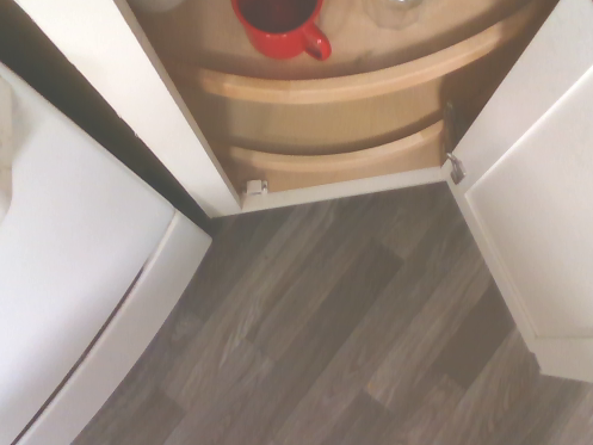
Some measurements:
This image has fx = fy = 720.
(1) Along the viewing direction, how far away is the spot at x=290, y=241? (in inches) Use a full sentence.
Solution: In this image, the depth of the spot at x=290, y=241 is roughly 46.4 in.
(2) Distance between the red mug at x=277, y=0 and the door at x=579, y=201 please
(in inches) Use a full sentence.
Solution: From the red mug at x=277, y=0 to the door at x=579, y=201 it is 14.5 in.
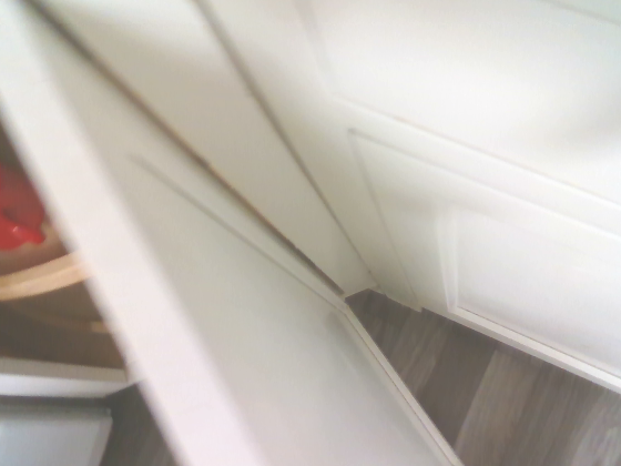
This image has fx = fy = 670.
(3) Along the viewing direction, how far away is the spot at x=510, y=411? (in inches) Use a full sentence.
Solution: In this image, the depth of the spot at x=510, y=411 is roughly 36.2 in.
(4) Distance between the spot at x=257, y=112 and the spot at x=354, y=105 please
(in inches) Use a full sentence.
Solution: From the spot at x=257, y=112 to the spot at x=354, y=105 it is 3.5 in.
